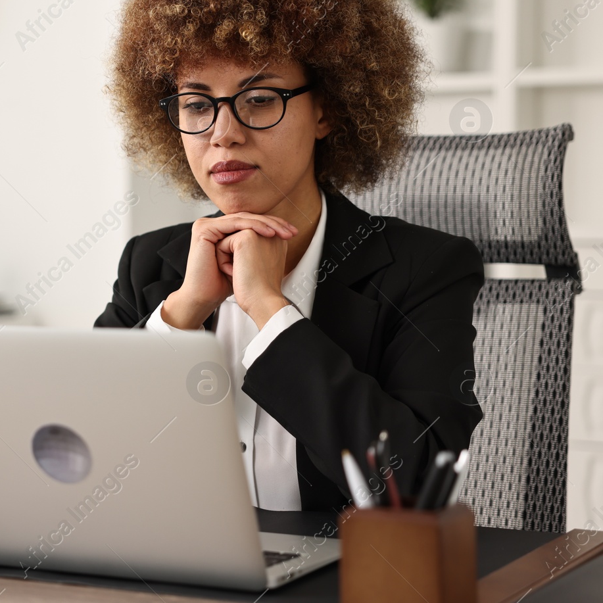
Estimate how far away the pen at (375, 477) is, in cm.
207.2
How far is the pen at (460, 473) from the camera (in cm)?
207.7
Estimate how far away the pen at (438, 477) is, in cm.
206.2
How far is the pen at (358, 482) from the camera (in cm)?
208.8
